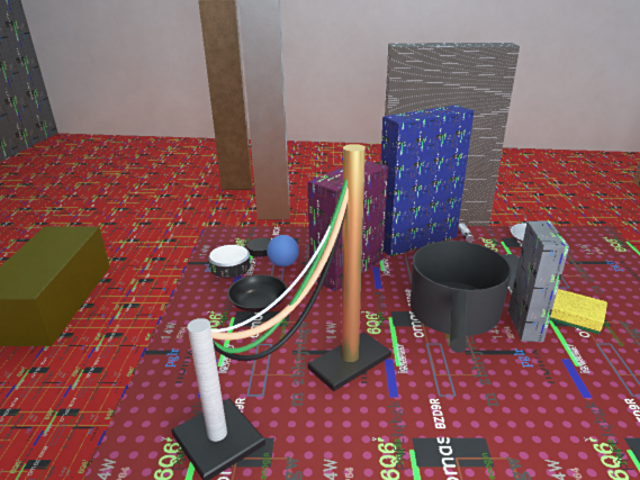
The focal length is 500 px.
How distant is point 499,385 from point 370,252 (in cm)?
38.1

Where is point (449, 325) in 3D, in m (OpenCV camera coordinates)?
(0.222, 0.146, 0.847)

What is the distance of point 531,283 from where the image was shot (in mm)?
795

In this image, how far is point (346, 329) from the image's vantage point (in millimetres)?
749

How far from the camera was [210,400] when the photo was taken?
616 mm

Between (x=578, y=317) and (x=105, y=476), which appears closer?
(x=105, y=476)

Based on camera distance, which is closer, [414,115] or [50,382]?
[414,115]

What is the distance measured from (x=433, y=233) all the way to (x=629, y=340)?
1.426 ft

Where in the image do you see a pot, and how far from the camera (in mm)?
(459, 273), 978 mm

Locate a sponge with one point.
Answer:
(578, 311)

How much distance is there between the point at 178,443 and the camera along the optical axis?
26.11 inches

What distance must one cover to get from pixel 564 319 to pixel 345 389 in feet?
1.371

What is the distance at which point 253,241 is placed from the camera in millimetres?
1129

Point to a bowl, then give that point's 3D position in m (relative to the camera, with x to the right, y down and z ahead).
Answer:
(257,292), at (-0.121, 0.103, 0.970)

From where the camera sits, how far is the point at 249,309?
88.9cm

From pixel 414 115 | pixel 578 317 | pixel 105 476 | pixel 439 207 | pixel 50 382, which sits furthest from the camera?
pixel 50 382

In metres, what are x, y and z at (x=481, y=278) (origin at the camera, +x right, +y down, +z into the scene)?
(0.312, 0.074, 0.954)

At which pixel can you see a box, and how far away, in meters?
(424, 175), 1.036 meters

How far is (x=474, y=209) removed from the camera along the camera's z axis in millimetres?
2550

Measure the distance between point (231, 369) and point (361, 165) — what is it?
0.390 meters

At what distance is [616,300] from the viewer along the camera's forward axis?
93.3cm
